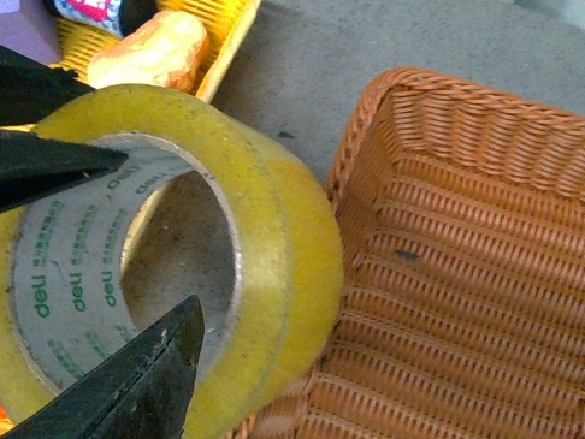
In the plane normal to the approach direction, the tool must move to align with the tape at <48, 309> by 11 cm to the left and 4 cm down.
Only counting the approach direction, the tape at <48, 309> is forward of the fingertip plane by 4 cm.
